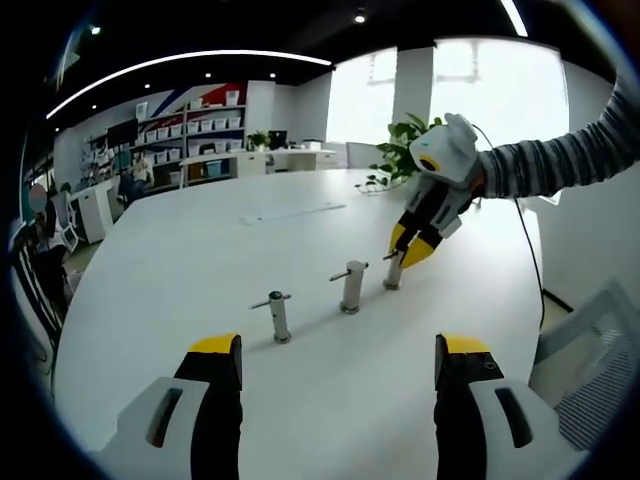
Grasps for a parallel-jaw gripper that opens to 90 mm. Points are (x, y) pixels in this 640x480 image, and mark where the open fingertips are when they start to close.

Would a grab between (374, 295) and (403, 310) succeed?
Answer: No

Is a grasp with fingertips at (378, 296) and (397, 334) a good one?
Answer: No

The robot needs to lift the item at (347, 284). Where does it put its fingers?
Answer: [[337, 281], [361, 297]]

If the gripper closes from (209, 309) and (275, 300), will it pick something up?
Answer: No

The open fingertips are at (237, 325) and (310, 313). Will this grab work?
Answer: Yes

